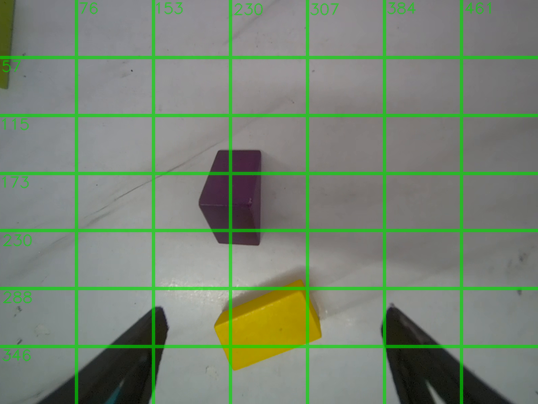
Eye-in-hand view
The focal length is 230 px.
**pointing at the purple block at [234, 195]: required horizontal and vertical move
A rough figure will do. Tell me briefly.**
2 centimeters to the left and 3 centimeters up.

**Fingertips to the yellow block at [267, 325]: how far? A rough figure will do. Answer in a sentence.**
That's about 5 centimeters.

